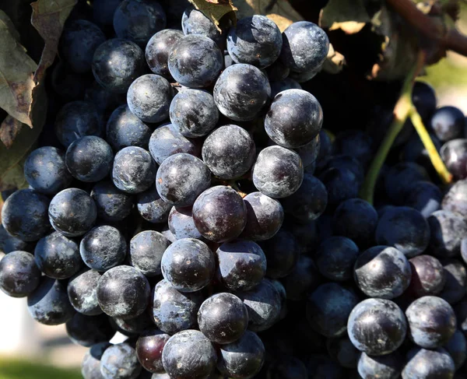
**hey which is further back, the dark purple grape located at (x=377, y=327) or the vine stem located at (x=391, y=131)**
vine stem

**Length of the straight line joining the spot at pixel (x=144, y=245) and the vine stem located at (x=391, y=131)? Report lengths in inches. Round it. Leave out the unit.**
3

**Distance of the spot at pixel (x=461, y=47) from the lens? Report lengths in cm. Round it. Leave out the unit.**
26

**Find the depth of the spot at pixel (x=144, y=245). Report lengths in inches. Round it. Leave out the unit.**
8

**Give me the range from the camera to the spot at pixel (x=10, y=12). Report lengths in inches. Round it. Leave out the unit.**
8

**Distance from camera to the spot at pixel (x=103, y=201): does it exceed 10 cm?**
yes

